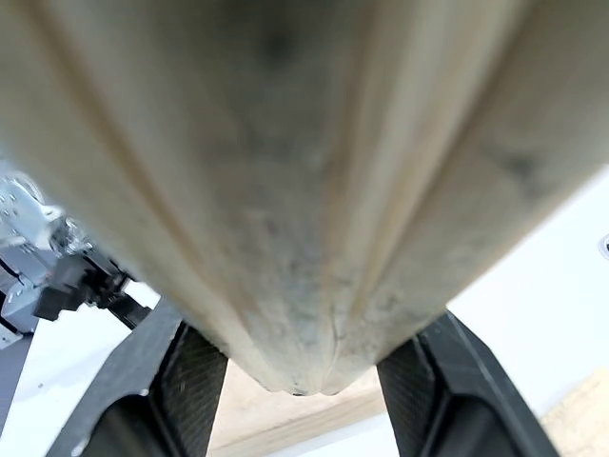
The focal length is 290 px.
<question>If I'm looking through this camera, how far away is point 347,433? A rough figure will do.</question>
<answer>around 8 inches</answer>
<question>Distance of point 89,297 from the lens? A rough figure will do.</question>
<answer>around 10 inches</answer>
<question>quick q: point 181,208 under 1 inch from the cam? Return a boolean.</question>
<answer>false</answer>
